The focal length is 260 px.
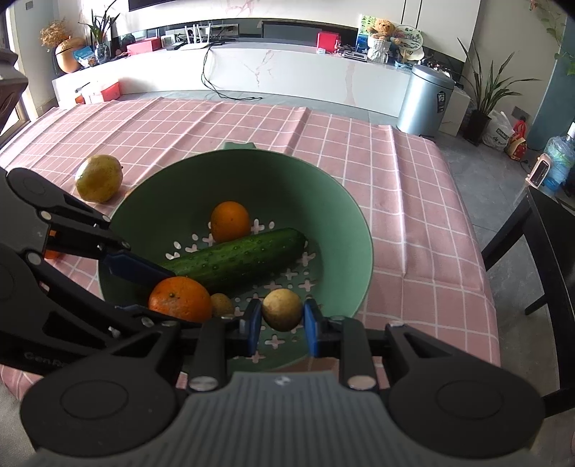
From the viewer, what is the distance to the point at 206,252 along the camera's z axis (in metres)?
0.215

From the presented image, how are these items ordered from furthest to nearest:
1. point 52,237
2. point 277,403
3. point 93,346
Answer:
point 52,237
point 93,346
point 277,403

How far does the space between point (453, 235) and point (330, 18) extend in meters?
1.714

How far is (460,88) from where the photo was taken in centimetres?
128.7

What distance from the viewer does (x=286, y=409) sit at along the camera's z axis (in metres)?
0.046

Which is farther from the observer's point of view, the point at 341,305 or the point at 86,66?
the point at 86,66

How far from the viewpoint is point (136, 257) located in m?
0.155

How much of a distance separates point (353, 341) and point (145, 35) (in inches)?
97.45

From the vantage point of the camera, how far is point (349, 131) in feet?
1.448

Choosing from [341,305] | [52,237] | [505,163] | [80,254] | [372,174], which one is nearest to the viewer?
[52,237]

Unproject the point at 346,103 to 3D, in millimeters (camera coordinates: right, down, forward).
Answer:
(389, -854, 1479)

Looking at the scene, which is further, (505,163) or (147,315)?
(505,163)

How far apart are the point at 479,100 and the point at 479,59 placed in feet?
1.018

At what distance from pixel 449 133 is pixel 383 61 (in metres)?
0.620

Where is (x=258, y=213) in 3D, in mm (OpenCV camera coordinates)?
(-25, -29, 278)

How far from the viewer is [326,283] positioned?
0.751ft

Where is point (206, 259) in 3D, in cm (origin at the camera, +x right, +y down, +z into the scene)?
(-6.2, 1.4, 21.0)

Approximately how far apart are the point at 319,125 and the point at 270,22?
62.45 inches

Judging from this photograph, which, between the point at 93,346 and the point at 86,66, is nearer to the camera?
the point at 93,346

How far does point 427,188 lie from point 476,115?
1577 millimetres

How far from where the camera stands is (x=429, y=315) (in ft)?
0.751

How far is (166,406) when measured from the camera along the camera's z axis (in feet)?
0.147

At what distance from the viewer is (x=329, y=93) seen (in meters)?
1.454
